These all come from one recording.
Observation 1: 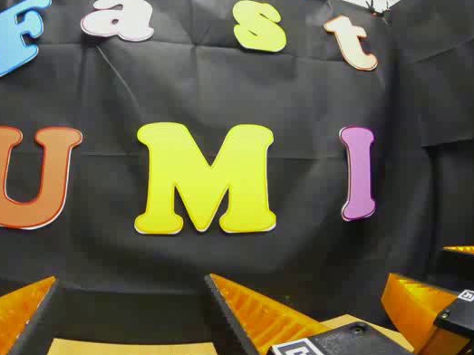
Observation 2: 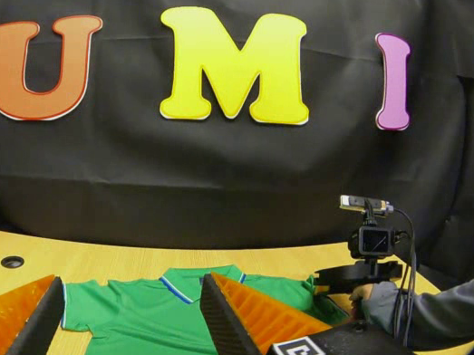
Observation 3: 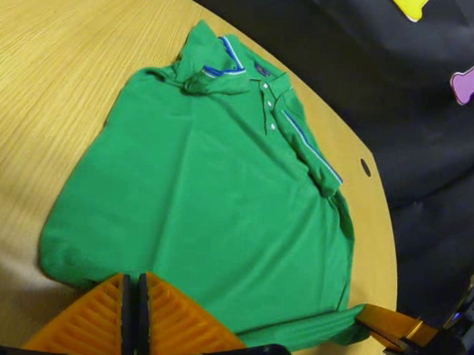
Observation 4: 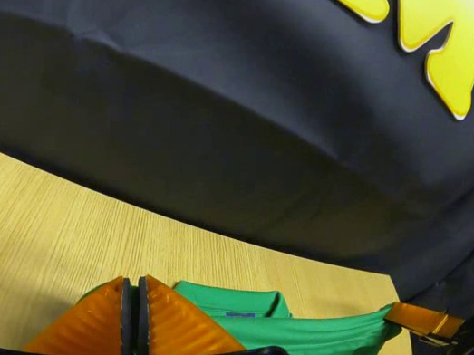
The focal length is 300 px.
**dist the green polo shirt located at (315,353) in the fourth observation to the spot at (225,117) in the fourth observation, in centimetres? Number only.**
30.0

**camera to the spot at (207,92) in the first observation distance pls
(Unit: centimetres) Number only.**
75.2

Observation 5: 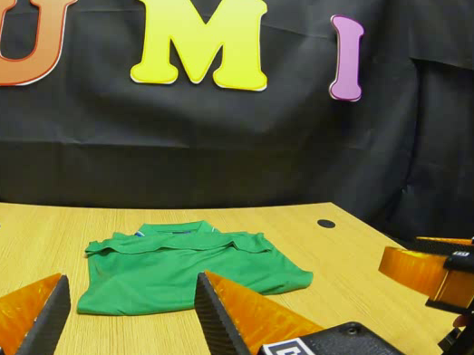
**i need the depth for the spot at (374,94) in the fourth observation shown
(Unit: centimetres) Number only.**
28.1

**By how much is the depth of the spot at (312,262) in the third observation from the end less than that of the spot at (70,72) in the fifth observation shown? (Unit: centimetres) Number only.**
21.6

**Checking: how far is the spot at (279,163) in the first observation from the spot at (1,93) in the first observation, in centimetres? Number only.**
79.7

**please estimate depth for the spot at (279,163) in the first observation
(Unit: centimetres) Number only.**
74.0

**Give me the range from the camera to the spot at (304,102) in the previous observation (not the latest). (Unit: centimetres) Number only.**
27.3

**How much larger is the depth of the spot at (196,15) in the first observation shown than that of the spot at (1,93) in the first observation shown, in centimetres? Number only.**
22.5

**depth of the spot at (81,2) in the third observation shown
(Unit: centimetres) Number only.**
25.9

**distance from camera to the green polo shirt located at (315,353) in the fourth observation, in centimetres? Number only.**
25.7

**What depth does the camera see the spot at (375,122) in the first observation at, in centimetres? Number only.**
81.6

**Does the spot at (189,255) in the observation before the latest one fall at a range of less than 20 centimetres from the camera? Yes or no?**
no

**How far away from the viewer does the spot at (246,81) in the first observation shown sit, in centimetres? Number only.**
79.9

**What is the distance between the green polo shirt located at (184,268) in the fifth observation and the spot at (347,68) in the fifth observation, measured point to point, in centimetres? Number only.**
72.7

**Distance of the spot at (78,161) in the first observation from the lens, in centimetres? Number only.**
60.7

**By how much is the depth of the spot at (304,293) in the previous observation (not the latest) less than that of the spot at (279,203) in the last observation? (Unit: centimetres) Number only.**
47.1

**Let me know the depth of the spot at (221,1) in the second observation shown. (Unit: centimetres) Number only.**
57.8

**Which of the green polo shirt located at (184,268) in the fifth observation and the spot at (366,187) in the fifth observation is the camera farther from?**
spot at (366,187) in the fifth observation

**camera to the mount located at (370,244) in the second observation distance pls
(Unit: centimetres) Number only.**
41.0

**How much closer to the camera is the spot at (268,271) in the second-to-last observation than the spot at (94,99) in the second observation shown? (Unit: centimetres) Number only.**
18.9

